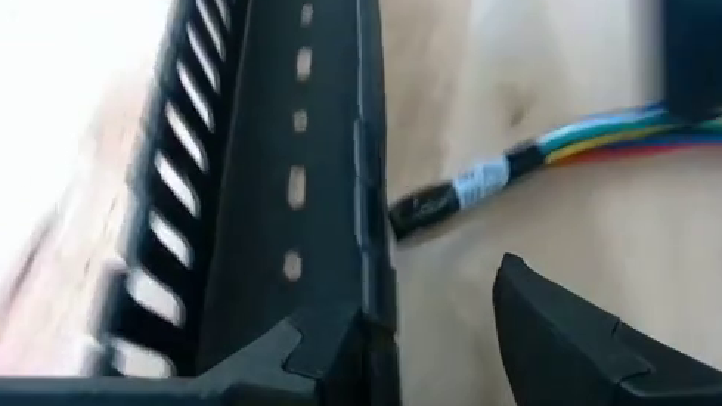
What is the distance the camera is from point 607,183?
13.8cm

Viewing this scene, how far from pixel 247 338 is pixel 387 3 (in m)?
0.130

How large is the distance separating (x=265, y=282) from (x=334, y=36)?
92 millimetres

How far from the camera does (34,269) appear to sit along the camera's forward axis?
138 mm

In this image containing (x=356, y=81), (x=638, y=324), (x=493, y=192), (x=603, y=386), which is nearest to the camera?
(x=603, y=386)

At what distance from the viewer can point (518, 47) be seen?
0.166 m

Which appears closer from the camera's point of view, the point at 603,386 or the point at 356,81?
the point at 603,386

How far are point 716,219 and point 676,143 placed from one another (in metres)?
0.027

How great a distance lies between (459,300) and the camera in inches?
4.93

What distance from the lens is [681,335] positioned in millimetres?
116

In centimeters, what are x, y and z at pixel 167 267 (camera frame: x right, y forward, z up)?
(-4.8, 12.3, -1.6)

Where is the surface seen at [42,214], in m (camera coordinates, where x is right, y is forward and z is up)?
(-0.094, 0.146, -0.003)

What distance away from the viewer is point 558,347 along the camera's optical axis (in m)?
0.071

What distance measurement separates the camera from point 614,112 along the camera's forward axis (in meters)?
0.148

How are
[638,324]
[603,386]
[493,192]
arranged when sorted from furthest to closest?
[493,192]
[638,324]
[603,386]

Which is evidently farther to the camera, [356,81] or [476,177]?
[356,81]

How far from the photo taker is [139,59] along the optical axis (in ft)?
0.573

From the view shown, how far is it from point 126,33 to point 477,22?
131 mm

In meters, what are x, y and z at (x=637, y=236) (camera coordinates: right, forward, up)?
(0.078, 0.129, -0.010)

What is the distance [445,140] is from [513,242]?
39 millimetres

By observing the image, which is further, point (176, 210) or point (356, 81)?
point (356, 81)

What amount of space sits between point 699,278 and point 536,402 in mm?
75

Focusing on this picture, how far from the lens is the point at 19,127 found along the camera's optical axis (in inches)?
6.43
